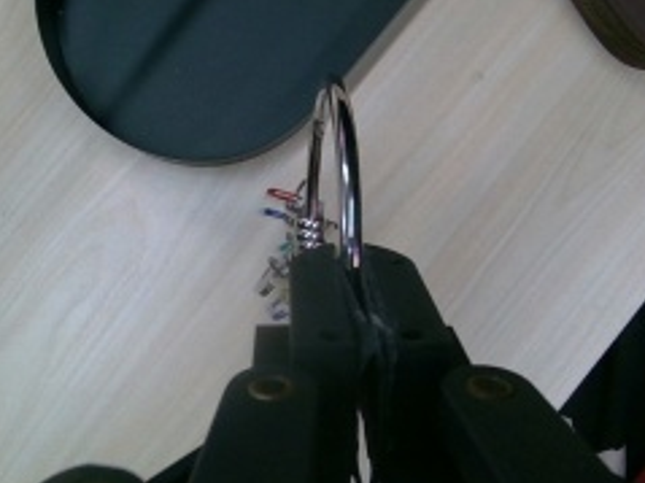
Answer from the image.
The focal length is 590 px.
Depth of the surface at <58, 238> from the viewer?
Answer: 0.30 m.
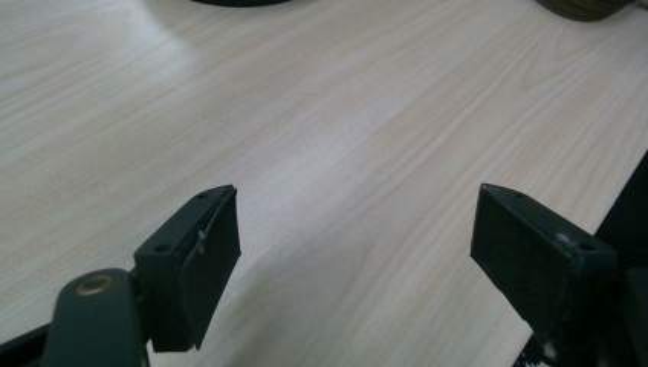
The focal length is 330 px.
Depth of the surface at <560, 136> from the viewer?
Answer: 0.18 m.
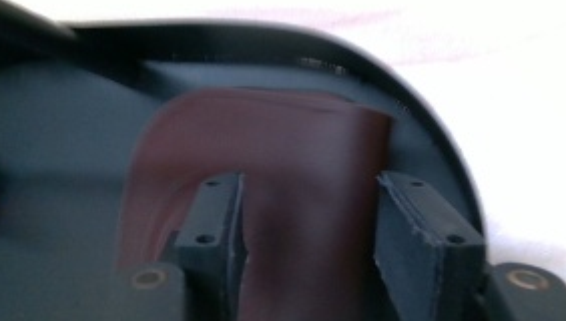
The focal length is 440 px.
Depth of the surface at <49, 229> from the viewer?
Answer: 0.19 m.
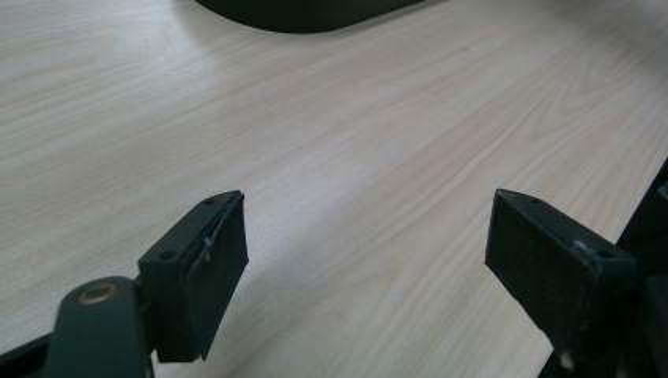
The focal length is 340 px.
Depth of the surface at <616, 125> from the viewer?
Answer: 0.24 m.
